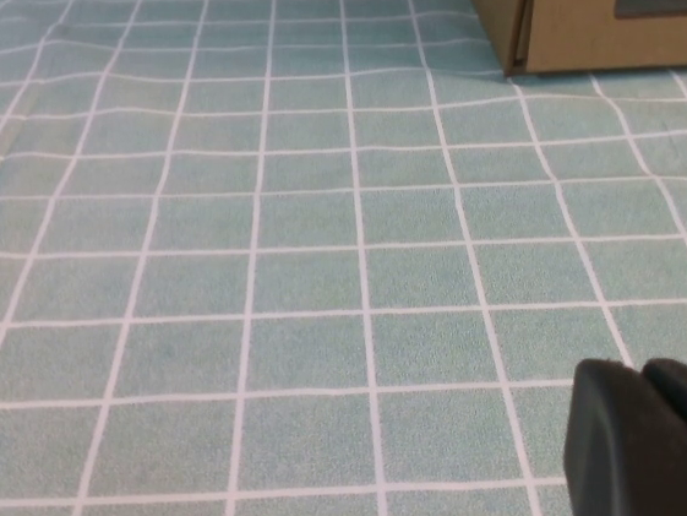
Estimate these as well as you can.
distance from camera to the point at [612, 390]? Measure in millimeters. Roughly is fine. Digits only.
93
Give an estimate of the distance between the point at [108, 497] and the point at [671, 309]. Measure in millimeters. Roughly is fine. Digits only.
215
i need the depth for the point at [536, 75]
Measure in millimeters. Roughly is fine. Digits only.
427
What's the distance from my viewpoint to the point at [61, 70]? Measure in millimeters. Roughly is fine. Digits only.
447
Using depth, how far is the point at [536, 75] from the point at [121, 180]? Measure in millimeters. Roughly is fine. Digits only.
237
